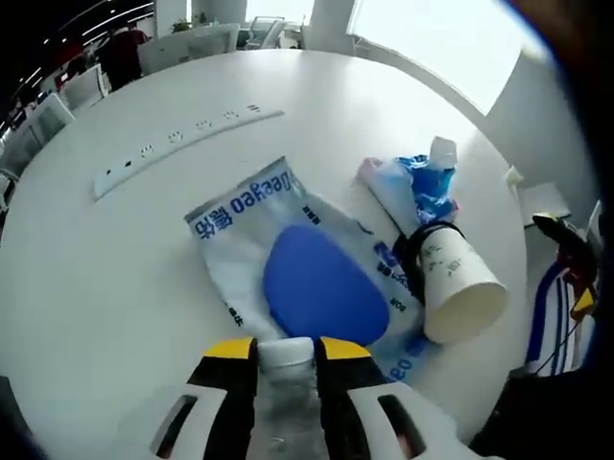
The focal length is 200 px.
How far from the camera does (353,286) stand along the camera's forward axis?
15.5 centimetres

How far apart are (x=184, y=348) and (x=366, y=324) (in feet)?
0.491

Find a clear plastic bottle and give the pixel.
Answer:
[285, 402]

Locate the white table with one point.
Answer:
(85, 278)

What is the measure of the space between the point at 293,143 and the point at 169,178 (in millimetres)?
162

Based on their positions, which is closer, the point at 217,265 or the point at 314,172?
the point at 217,265

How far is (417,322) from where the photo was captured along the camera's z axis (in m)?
0.144

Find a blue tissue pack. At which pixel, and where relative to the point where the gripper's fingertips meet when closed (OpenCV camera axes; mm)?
(416, 187), offset (129, -110, 59)

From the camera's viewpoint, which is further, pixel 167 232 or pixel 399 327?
pixel 167 232

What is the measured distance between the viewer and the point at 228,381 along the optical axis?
63 mm

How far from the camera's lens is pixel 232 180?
206mm

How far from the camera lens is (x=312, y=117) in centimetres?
27.3

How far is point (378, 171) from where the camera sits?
8.07 inches

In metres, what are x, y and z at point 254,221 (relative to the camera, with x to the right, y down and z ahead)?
(-0.037, -0.018, 0.172)

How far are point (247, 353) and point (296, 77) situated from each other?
1.691 feet

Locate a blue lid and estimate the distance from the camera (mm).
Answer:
(316, 283), 155 mm

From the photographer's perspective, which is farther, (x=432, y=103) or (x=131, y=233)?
(x=432, y=103)

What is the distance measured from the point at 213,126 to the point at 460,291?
0.342 meters

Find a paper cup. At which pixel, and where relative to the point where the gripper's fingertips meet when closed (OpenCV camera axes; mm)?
(458,283), offset (105, -25, -26)

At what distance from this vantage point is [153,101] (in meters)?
0.298

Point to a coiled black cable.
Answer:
[411, 251]

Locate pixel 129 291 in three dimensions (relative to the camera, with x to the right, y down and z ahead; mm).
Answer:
(-164, 48, 146)

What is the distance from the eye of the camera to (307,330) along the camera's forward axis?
138 mm
